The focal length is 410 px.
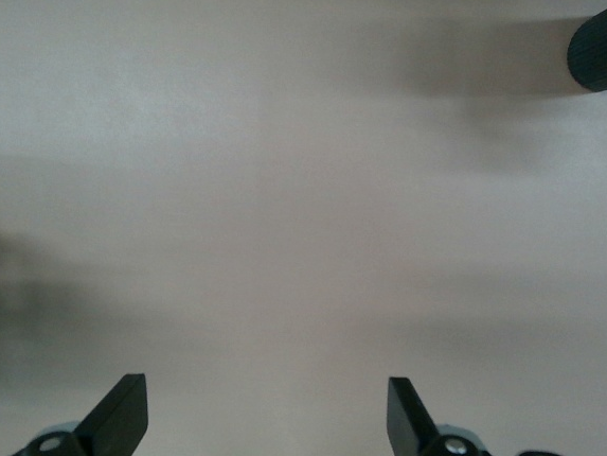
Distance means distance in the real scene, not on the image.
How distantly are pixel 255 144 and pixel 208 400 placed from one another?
1.298 feet

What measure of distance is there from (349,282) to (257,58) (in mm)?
335

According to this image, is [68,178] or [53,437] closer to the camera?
[53,437]

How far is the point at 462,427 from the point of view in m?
0.62

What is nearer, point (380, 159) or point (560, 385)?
point (380, 159)

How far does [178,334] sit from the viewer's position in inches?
24.13

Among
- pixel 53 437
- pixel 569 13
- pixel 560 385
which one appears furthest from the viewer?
pixel 560 385

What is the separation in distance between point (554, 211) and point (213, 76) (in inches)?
20.03

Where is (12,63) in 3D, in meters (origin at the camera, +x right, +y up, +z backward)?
(-0.404, 0.228, -0.563)

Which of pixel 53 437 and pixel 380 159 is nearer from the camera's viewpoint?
pixel 53 437

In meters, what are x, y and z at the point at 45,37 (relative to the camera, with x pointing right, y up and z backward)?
(-0.354, 0.260, -0.558)

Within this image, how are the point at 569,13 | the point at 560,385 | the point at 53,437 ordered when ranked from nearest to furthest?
1. the point at 53,437
2. the point at 569,13
3. the point at 560,385

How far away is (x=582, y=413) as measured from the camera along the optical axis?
0.62 metres

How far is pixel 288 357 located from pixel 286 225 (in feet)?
0.66

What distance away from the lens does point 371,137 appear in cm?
56.7

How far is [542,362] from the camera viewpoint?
1.988 feet

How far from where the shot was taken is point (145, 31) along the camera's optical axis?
0.55m

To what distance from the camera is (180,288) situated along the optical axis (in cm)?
60.3

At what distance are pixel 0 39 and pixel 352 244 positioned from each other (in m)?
0.56

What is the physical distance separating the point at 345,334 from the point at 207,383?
0.745ft

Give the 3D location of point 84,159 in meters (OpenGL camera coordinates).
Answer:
(-0.313, 0.097, -0.579)

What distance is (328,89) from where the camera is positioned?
22.03 inches

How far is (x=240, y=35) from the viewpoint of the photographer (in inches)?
21.74
